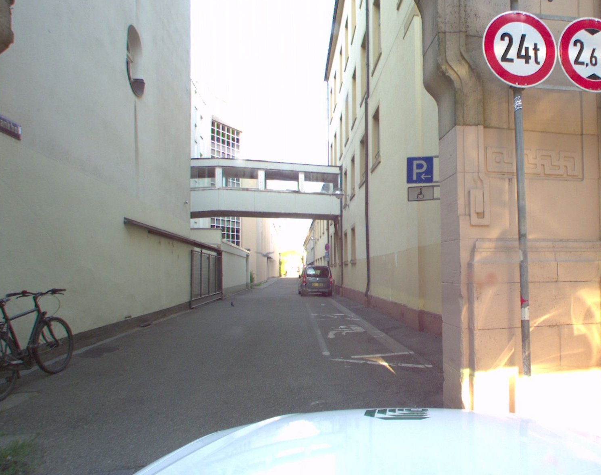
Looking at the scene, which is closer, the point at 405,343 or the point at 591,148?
the point at 591,148

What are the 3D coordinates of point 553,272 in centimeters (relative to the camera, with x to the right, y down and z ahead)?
(208, 27, 284)

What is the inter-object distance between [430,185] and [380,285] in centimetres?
651

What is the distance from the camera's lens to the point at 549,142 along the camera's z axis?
3.07 meters

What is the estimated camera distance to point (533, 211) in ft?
9.76

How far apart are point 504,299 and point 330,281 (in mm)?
19872

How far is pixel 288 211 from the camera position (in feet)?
71.3

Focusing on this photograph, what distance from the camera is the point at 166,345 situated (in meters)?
7.59

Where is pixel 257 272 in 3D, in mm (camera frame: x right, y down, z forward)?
(-3797, 3423, 39945)

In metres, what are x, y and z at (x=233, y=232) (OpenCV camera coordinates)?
(-6.38, -0.45, 42.86)

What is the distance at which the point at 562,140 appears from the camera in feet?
10.0

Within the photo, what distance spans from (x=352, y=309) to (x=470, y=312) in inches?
441

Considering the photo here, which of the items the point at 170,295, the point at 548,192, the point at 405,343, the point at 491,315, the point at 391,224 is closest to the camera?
the point at 491,315

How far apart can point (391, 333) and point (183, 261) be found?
8.15 meters

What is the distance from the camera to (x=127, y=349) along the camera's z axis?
7218 mm

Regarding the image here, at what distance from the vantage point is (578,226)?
2958 mm

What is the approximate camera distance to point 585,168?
301 cm

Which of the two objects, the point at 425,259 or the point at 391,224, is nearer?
the point at 425,259

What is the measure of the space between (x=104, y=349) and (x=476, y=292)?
21.8 ft

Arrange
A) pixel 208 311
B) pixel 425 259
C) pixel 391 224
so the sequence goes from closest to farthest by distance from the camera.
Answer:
pixel 425 259
pixel 391 224
pixel 208 311

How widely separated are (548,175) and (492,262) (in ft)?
3.19

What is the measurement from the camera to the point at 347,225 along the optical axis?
65.6ft

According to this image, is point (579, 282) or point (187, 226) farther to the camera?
point (187, 226)
